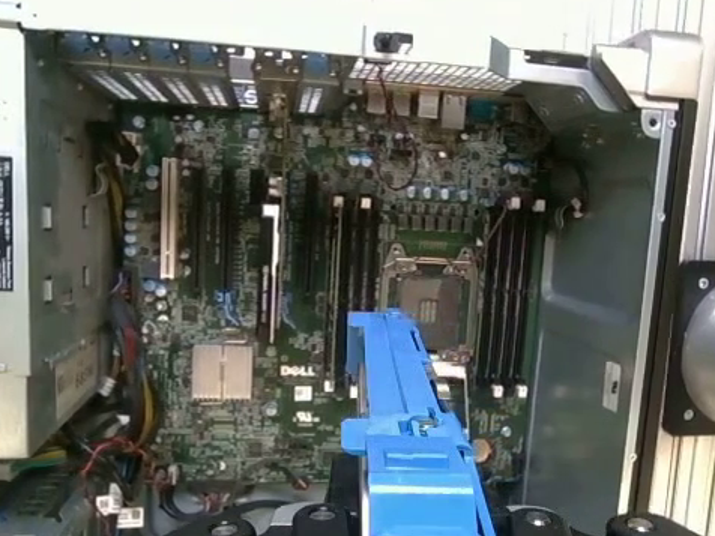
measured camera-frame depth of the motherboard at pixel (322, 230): 0.450 m.
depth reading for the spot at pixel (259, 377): 0.455 m.
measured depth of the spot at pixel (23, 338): 0.289 m.
